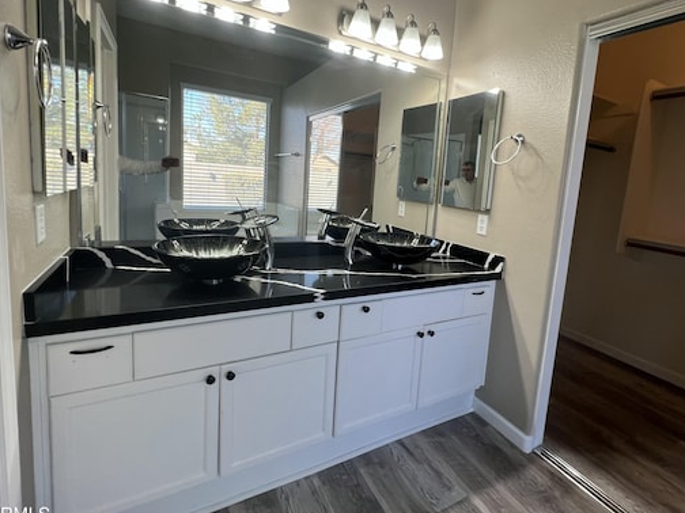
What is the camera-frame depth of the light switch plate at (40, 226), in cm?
116.8
